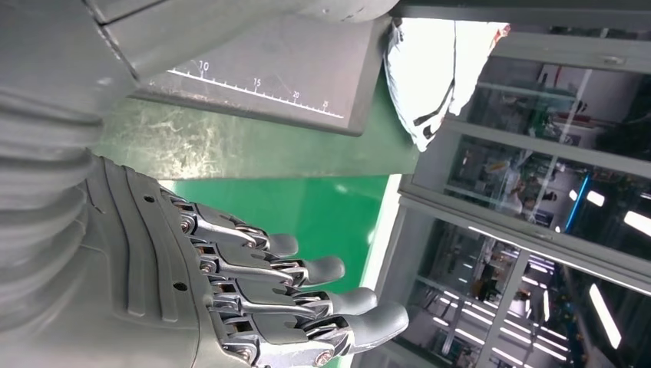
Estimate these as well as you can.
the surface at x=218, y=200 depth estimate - 32.5 cm.
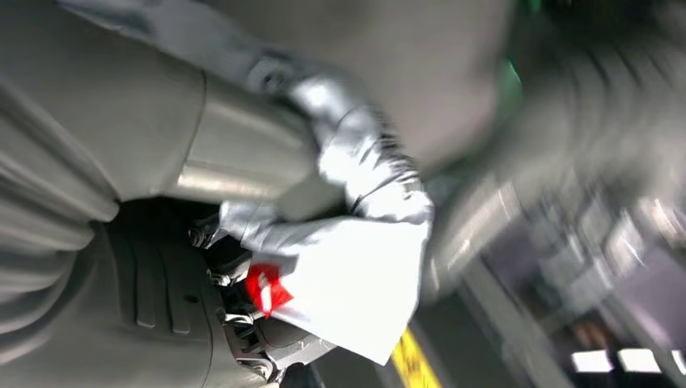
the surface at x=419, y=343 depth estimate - 31.4 cm.
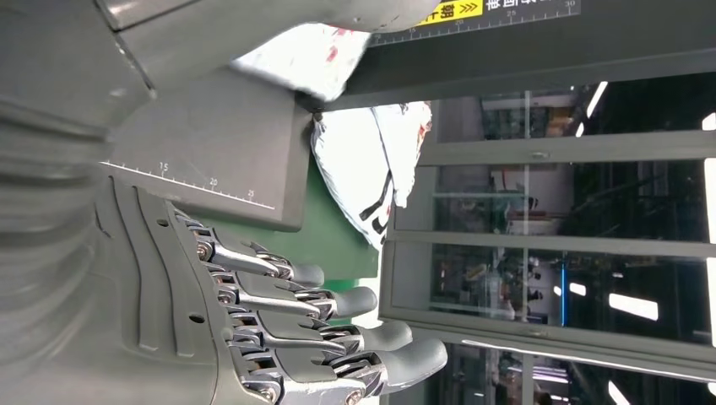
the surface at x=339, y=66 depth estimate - 37.0 cm.
